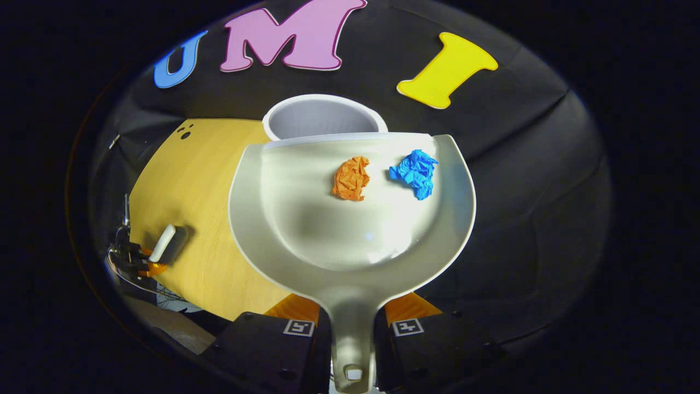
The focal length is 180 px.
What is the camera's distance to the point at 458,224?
0.415 feet

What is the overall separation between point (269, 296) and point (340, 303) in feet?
1.066

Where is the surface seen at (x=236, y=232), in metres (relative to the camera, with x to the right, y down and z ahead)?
(-0.092, 0.028, 0.117)

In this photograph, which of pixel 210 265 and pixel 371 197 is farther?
pixel 210 265

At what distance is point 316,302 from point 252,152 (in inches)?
6.58

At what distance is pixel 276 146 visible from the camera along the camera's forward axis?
0.536 ft

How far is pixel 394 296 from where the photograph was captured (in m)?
0.096

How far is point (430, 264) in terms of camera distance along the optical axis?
0.382 feet

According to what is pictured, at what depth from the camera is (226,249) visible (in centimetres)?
33.0

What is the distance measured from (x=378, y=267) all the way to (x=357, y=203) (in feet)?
0.224

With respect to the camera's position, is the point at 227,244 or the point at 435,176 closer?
the point at 435,176

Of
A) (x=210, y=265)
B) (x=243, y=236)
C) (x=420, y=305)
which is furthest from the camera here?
(x=210, y=265)

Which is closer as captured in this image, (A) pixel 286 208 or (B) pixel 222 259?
(A) pixel 286 208

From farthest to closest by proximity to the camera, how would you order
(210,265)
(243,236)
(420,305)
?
(210,265) > (243,236) > (420,305)

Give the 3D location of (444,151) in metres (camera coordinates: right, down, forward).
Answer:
(0.096, -0.058, 0.155)

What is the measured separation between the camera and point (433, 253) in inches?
4.97

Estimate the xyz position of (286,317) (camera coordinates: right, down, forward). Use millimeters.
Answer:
(-37, 75, 74)

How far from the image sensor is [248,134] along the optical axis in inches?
19.79

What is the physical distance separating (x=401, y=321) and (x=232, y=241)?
421mm

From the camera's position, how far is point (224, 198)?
386 millimetres

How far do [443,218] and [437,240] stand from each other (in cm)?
2.4

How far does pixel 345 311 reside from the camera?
0.294 ft

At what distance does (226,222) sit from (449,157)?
0.478 m
